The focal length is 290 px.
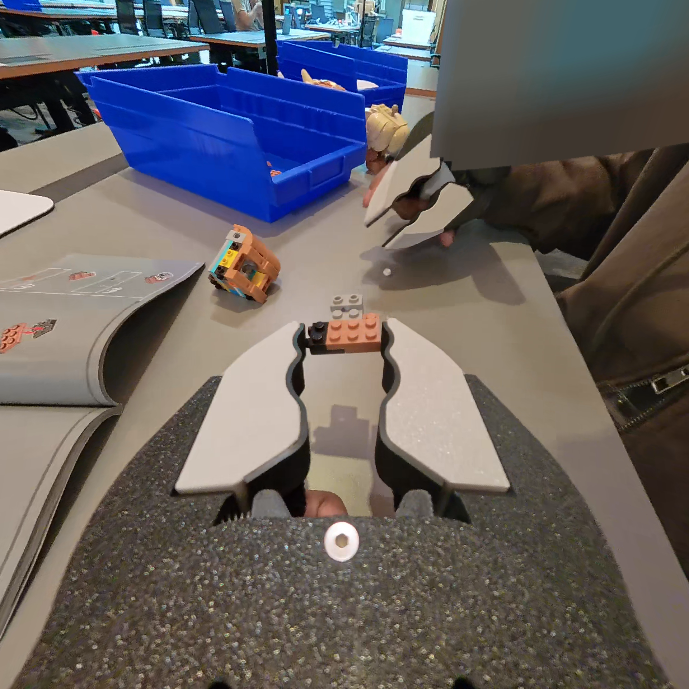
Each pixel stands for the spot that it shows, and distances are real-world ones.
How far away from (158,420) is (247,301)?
0.389 feet

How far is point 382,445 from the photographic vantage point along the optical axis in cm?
7.2

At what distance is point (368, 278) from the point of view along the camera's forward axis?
0.292 metres

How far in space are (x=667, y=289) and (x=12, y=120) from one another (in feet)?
16.432

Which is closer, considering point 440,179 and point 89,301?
point 89,301

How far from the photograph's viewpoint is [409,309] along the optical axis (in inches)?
10.46

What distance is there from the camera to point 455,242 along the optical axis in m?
0.354

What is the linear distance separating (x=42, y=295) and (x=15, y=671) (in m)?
0.199

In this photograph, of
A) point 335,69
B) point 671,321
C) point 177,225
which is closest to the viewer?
point 671,321

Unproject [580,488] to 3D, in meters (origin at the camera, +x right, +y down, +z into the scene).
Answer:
(0.139, 0.085, 0.170)

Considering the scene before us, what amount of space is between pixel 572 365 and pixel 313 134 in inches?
18.19

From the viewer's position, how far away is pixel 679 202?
201mm

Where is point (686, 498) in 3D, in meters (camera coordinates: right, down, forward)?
(0.185, 0.084, 0.156)

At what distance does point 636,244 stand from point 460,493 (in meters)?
0.280

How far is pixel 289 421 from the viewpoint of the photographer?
0.254 ft

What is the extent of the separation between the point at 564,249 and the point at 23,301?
0.548 m

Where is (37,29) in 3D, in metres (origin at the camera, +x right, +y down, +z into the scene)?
(-3.661, -3.755, 3.447)

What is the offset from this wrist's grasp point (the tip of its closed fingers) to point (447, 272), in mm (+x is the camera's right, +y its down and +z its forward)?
(111, -68, 165)

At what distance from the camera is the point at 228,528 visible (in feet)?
0.169

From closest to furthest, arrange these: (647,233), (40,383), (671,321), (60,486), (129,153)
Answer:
(60,486)
(40,383)
(671,321)
(647,233)
(129,153)

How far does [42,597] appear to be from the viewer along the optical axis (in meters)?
0.124

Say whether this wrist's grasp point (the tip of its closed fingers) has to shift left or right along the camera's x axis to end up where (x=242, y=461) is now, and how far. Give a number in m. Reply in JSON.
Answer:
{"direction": "left", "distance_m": 0.023}

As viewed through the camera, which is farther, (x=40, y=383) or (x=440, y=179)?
(x=440, y=179)

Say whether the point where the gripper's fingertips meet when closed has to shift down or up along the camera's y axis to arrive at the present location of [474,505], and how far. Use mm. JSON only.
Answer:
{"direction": "down", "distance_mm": 42}

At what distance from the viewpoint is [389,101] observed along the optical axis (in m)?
0.760

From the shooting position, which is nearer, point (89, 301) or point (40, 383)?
point (40, 383)

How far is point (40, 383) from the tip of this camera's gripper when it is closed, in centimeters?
17.2
